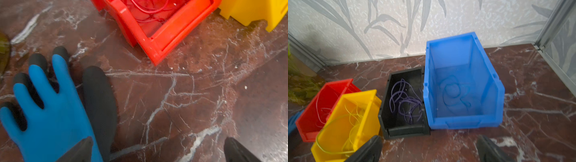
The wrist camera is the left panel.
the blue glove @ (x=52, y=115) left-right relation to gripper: left
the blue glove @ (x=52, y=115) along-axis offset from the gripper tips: 4.9 cm
